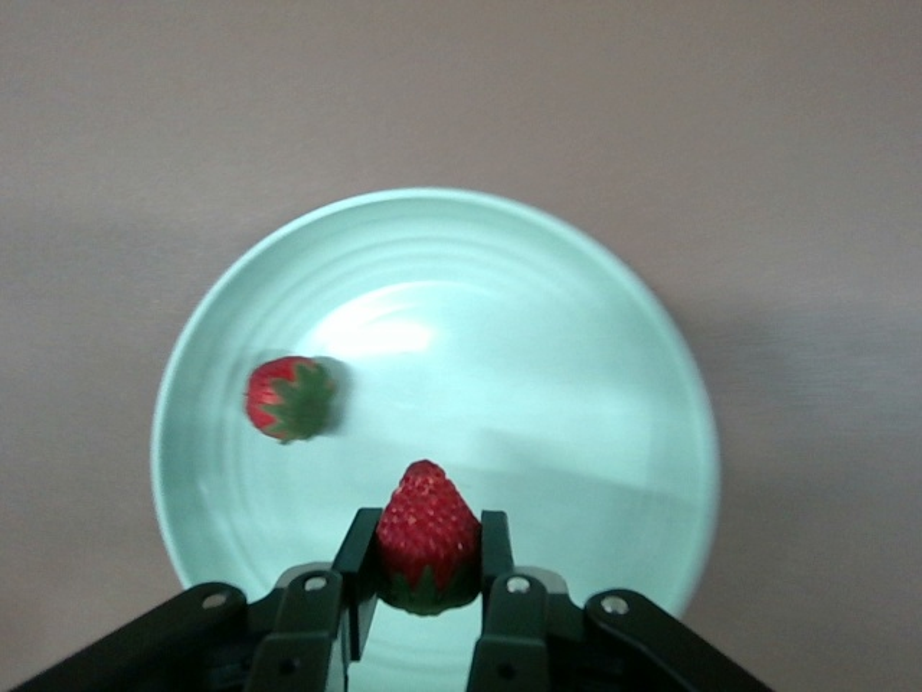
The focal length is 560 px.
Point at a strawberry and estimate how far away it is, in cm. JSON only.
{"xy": [427, 525], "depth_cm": 13.7}
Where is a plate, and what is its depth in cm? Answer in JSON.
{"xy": [605, 434], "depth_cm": 20.7}
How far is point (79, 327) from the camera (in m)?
0.229
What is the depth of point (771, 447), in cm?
20.9
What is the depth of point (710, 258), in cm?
20.6
